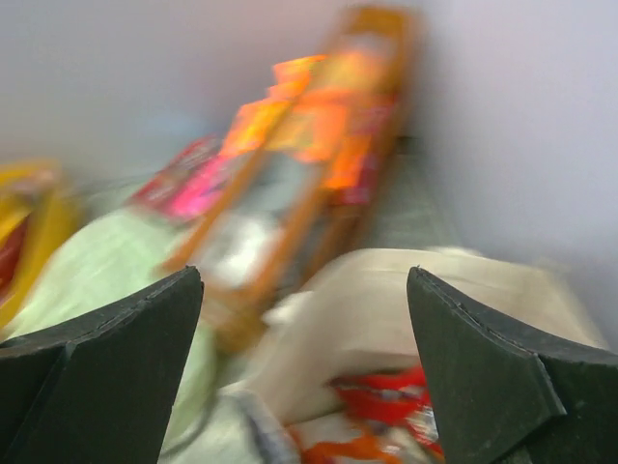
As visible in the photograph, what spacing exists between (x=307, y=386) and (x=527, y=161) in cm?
38.3

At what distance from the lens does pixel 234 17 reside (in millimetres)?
586

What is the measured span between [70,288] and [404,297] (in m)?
0.489

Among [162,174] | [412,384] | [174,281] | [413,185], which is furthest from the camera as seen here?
[413,185]

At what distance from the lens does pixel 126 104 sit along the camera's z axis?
68.1cm

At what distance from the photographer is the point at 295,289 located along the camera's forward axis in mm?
420

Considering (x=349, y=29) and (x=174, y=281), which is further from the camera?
(x=349, y=29)

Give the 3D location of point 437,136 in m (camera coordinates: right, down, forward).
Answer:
(0.225, -0.172, 0.700)

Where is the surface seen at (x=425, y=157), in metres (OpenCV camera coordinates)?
(0.223, -0.149, 0.776)

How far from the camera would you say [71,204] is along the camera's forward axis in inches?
29.49

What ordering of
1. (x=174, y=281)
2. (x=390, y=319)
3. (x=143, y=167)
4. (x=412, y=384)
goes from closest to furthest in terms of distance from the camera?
1. (x=174, y=281)
2. (x=390, y=319)
3. (x=412, y=384)
4. (x=143, y=167)

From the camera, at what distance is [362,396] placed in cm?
47.5

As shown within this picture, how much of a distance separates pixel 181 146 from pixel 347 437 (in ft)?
2.054

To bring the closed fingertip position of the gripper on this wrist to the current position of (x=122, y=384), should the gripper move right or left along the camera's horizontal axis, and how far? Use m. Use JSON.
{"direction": "left", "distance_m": 0.041}

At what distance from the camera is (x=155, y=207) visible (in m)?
0.668

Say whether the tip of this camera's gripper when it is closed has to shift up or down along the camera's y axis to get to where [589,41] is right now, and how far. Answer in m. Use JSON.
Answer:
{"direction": "up", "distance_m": 0.190}

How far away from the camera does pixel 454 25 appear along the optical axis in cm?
57.0

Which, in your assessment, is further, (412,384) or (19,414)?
(412,384)

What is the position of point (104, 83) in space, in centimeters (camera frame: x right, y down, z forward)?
(-35.9, -24.8, 63.7)

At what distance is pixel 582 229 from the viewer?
1.294ft

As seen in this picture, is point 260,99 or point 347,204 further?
point 260,99

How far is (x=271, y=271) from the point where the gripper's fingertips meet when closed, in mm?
195

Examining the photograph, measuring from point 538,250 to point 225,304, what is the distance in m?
0.390

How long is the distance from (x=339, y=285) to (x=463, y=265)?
0.392ft

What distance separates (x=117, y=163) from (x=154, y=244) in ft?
1.052

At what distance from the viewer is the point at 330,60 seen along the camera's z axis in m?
0.527

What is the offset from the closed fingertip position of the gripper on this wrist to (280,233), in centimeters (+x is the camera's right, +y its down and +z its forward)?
(-2.9, -1.5, 21.9)
